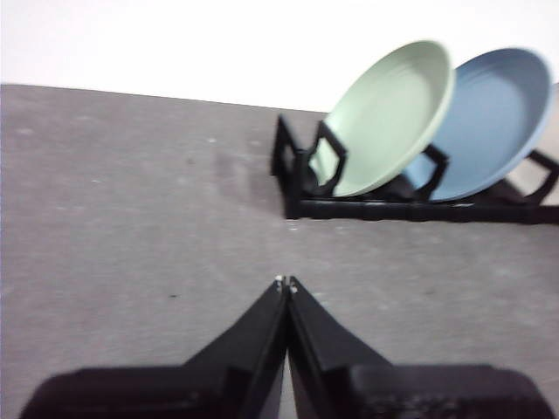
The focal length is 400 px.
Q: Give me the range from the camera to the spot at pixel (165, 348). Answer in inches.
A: 10.2
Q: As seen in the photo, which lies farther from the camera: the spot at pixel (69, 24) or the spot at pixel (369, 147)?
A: spot at pixel (69, 24)
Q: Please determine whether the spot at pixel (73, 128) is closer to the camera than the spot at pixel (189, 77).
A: yes
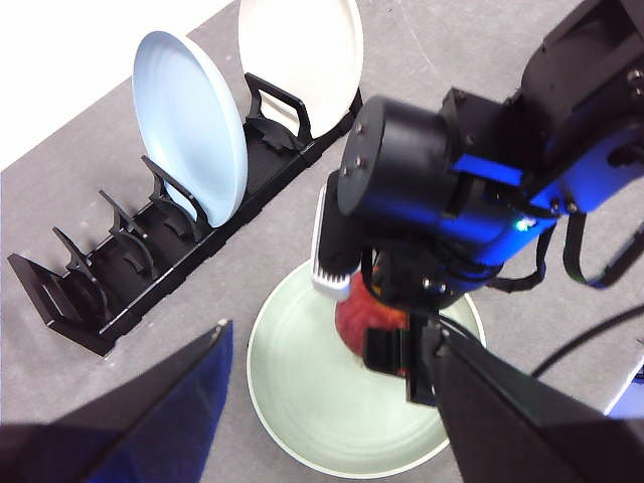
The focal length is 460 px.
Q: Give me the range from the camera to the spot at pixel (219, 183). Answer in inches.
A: 18.9
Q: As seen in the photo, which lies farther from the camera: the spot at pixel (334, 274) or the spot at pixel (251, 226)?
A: spot at pixel (251, 226)
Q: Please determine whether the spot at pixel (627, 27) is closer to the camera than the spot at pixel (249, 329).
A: yes
